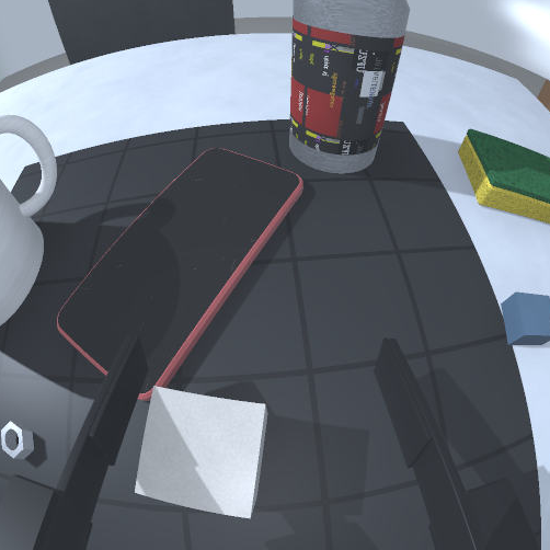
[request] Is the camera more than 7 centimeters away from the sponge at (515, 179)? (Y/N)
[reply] Y
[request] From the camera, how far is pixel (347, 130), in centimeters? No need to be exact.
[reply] About 16 centimeters from the camera.
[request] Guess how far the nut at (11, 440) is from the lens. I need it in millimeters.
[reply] Around 98 millimeters.
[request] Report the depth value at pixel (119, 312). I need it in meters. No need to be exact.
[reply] That's 0.13 meters.
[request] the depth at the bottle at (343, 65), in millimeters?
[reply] Roughly 124 millimeters.
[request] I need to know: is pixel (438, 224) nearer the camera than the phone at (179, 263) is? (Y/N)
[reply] N
